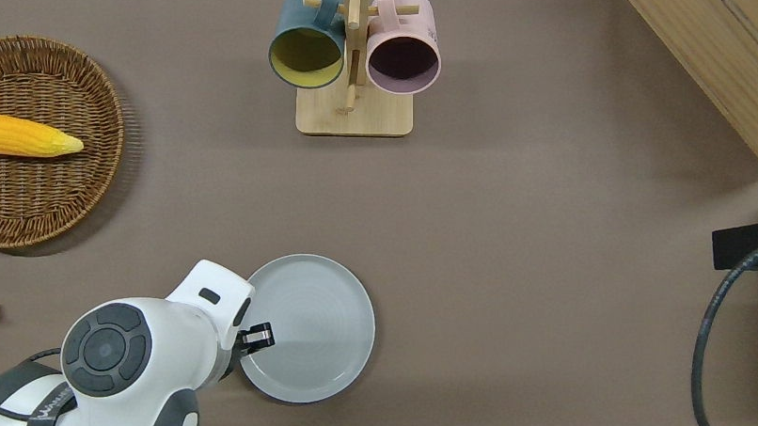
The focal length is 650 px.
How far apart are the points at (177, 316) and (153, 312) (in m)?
0.029
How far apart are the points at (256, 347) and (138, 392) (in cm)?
28.6
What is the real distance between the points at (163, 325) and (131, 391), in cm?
5.4
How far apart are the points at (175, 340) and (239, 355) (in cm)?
18.8
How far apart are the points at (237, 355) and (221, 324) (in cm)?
8.3
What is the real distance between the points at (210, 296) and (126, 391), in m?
0.165
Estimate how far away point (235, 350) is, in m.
0.690
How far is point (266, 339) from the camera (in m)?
0.749
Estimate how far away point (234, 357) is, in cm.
68.9
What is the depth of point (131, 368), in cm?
48.6
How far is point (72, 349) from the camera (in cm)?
49.2
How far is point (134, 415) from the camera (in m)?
0.498
